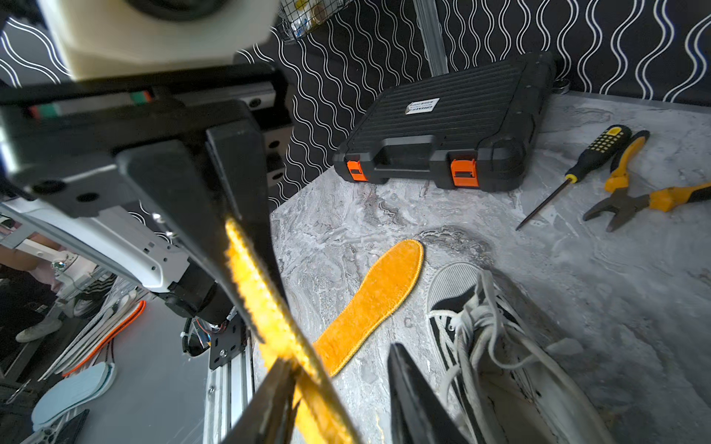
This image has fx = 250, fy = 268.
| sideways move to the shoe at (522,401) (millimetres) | 161 right |
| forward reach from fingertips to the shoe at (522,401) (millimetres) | 71 |
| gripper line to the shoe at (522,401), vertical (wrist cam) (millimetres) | 153 down |
